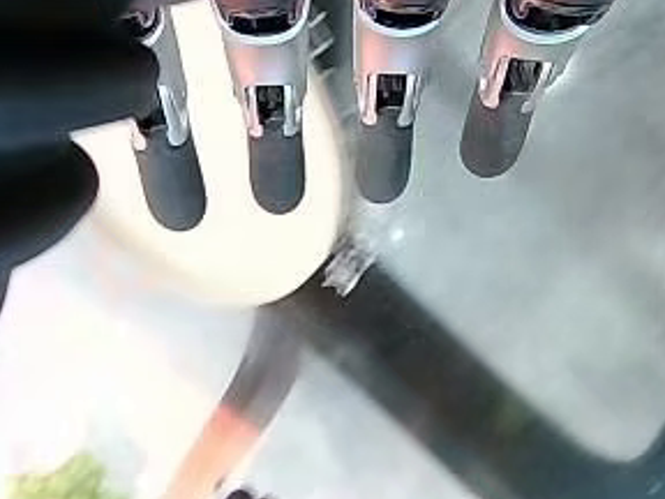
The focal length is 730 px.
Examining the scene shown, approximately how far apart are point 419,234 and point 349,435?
7.02 inches

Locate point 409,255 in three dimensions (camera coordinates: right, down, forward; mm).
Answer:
(44, 4, 415)

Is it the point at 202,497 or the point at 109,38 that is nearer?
the point at 109,38

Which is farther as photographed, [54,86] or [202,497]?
[202,497]

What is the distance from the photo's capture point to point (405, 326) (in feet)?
1.441

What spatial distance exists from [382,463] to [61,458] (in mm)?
454

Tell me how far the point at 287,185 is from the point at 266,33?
0.062 metres

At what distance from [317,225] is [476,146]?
20.0 centimetres

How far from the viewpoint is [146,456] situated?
27.06 inches

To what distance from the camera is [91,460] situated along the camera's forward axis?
76.2 cm

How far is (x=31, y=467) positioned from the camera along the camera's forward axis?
0.859m

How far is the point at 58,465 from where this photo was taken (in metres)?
0.815

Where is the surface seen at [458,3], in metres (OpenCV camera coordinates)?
(0.051, -0.098, 0.318)

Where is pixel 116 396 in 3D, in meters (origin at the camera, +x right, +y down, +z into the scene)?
(-0.194, 0.133, 0.642)

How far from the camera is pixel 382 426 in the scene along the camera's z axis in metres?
0.490

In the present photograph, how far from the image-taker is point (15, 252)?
0.182ft

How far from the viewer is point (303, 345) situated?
47.4 cm

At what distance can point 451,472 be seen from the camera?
48.6 cm
